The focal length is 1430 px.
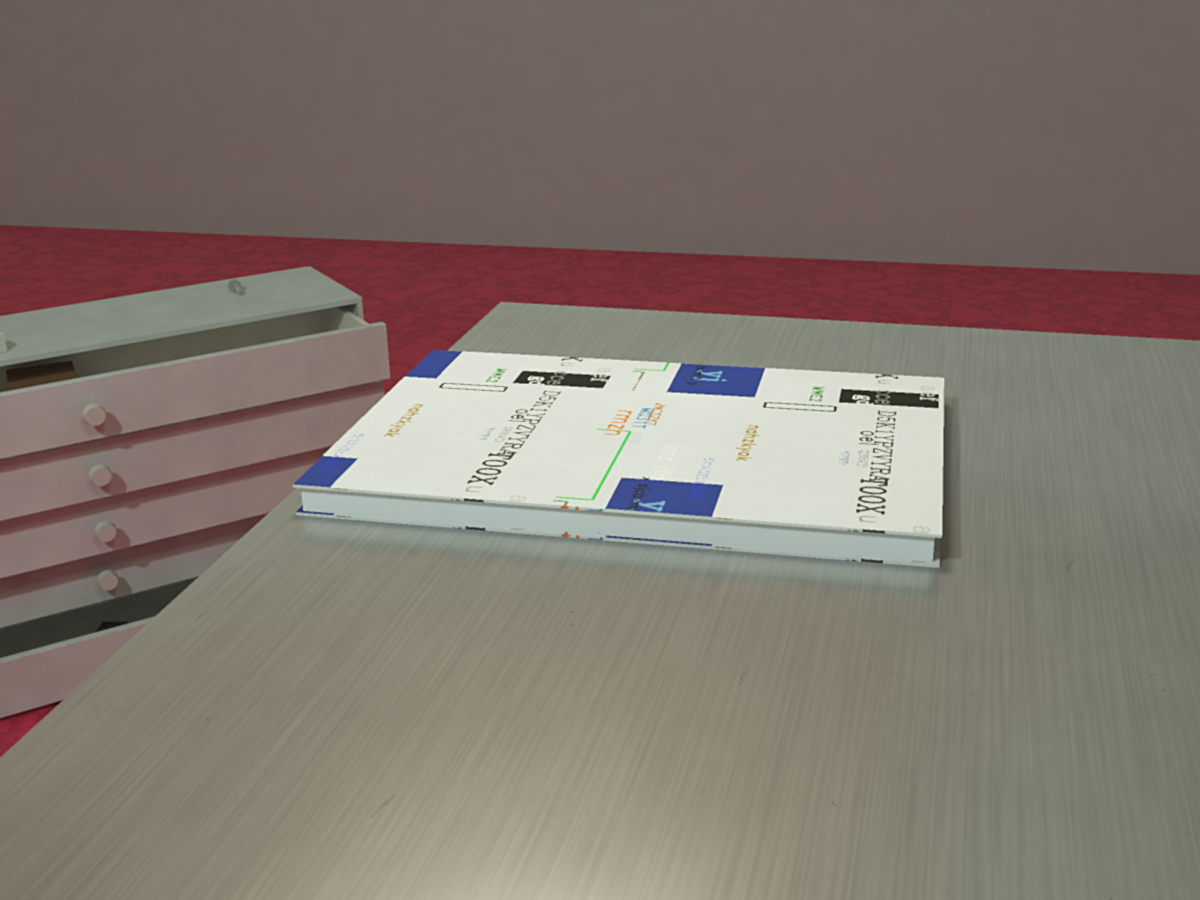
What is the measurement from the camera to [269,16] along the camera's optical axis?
4.038 m

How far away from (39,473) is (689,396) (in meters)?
1.461

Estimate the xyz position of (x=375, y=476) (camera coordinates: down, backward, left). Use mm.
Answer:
(9, -462, 72)

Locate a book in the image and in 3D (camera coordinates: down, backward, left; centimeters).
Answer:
(649, 456), at (0.2, -47.3, -1.6)

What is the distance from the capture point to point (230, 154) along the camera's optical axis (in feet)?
13.862

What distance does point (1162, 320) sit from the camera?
11.022 ft

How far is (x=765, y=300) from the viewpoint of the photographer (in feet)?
11.723

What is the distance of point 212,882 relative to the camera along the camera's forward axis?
29.5 cm

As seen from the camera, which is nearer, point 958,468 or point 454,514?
point 454,514

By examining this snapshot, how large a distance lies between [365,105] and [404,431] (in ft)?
12.305

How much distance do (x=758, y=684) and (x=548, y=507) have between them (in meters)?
0.106

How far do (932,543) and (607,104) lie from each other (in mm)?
3623

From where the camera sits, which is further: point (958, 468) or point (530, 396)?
point (530, 396)

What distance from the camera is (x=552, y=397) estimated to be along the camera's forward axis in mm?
527

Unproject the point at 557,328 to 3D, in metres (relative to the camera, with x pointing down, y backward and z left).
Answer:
(-0.054, -0.640, 0.019)

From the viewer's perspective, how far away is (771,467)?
0.463m

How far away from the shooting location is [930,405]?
0.512 m

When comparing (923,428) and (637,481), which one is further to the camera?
(923,428)
